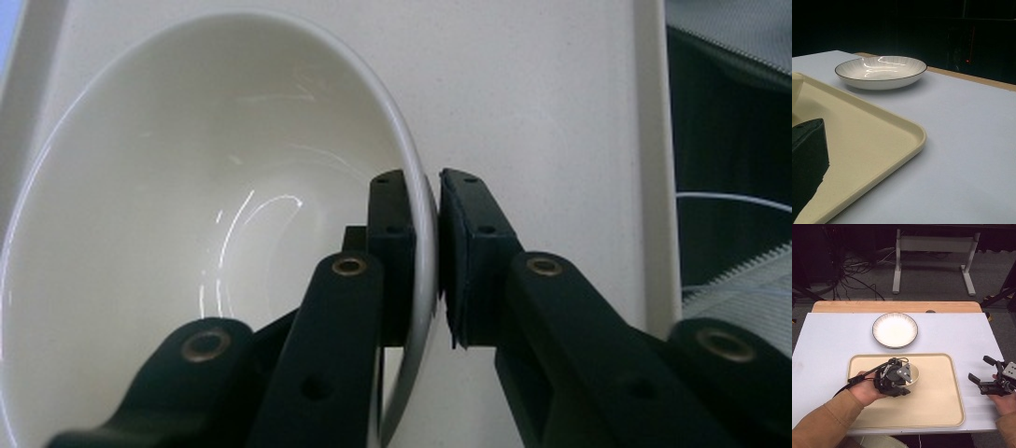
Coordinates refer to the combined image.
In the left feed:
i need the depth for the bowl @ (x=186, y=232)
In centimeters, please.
~13.3 centimeters
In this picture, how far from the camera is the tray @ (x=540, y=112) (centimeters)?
~16.9 centimeters
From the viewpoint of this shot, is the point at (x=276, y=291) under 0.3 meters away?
Yep
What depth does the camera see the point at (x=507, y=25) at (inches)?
~7.0 inches
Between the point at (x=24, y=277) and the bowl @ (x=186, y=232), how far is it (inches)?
~1.6 inches
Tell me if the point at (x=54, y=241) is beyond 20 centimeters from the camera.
Nope
